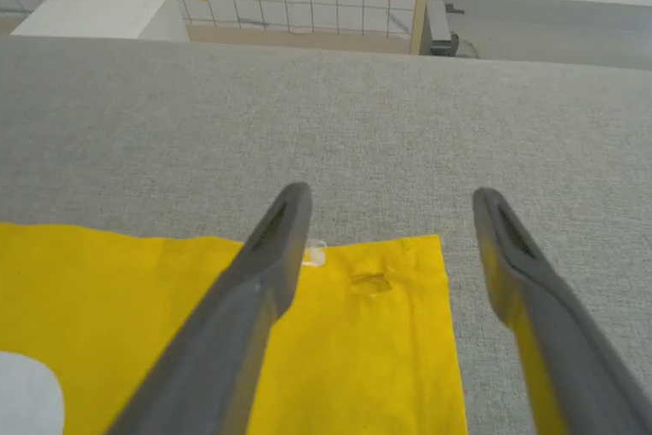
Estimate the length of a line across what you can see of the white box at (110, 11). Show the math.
True size ≈ 25.1 cm
Edges: (36, 8), (180, 14)
Size in the image = √((180 - 36)² + (14 - 8)²) = 144 px
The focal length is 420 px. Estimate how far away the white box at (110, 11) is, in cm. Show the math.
Distance from the camera = focal length · true size / size in the image = 420 · 25.1 / 144 = 73.2 cm
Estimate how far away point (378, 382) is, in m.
0.157
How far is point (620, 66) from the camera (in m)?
0.945
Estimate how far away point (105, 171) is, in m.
0.222
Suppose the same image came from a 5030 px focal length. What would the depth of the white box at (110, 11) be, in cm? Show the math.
Distance from the camera = focal length · true size / size in the image = 5030 · 25.1 / 144 = 876.8 cm
